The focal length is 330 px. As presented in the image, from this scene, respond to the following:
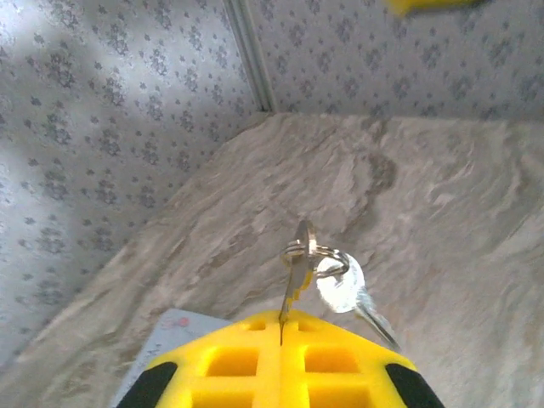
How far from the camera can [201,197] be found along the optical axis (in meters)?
0.671

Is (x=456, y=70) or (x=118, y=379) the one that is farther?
(x=456, y=70)

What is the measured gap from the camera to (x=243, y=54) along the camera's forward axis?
0.829 m

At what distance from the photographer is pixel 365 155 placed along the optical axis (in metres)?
0.636

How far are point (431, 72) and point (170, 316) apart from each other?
0.657 metres

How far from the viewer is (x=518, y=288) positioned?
38.4 centimetres

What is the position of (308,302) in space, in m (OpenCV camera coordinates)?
(0.043, 0.129, 0.442)

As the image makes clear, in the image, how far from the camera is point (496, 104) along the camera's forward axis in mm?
652

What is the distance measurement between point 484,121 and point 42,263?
805mm

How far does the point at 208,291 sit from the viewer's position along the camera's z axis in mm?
496

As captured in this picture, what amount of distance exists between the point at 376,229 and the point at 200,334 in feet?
0.957

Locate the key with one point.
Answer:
(297, 266)

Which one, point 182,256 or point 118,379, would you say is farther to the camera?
point 182,256

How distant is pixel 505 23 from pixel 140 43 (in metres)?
0.637

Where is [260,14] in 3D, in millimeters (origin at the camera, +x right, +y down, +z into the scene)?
(-36, -440, 765)

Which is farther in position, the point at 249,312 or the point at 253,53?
the point at 253,53

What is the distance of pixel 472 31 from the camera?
0.590 metres

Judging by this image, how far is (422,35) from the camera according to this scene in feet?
2.078
